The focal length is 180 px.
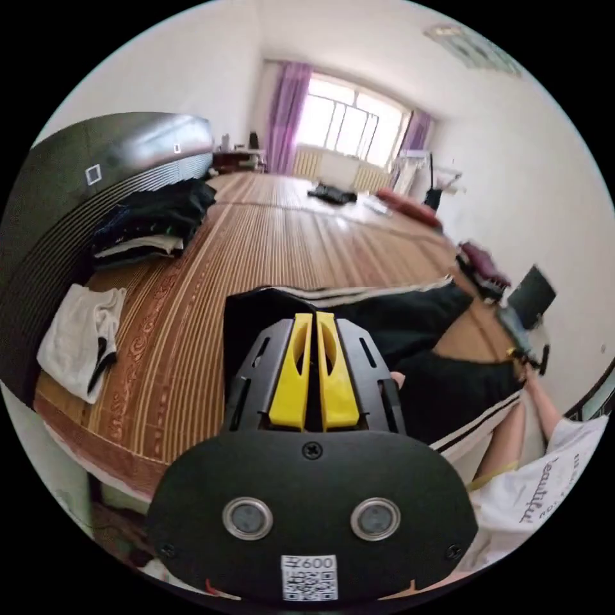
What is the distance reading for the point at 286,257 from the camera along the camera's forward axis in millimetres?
710

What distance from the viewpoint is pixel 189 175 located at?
1.222 metres

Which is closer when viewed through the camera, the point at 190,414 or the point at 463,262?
the point at 190,414

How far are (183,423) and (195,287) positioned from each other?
0.392 metres

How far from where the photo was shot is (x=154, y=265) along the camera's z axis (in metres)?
0.510

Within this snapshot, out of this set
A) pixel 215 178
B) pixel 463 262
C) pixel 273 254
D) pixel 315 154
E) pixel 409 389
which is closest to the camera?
pixel 409 389

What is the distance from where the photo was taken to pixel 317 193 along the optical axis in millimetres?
1387

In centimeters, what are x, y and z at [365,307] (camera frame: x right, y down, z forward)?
(19.2, -1.2, 62.7)

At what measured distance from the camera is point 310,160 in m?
3.794

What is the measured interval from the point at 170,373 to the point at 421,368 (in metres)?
0.676

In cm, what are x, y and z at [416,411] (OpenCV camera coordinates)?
(29.0, 27.6, 40.4)

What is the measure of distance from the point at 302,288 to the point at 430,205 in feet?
12.706

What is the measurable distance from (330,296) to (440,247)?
55.61 inches

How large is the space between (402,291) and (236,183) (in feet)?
5.467

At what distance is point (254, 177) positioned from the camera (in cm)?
157.9

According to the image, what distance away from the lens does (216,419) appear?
29.7cm

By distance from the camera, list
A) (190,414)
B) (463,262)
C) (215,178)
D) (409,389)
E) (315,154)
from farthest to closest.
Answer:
(315,154) > (215,178) > (463,262) > (409,389) > (190,414)

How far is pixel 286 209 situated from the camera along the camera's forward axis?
3.403 feet

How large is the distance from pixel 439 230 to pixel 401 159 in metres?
3.126

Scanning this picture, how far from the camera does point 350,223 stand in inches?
44.47

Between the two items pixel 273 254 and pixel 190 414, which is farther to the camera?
pixel 273 254

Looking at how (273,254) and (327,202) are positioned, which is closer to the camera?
(273,254)

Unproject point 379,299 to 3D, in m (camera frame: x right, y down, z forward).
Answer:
(0.266, -0.046, 0.678)
